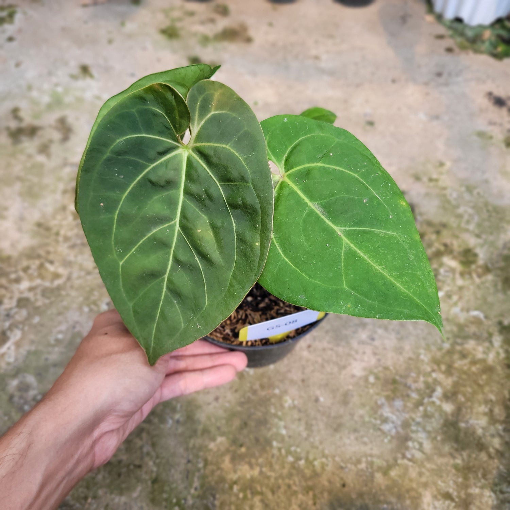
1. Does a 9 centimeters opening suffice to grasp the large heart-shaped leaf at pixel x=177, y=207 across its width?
nope
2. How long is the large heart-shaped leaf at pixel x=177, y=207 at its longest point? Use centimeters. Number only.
19.5
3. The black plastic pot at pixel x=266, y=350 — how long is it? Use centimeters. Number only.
12.3
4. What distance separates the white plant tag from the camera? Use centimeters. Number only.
53.8
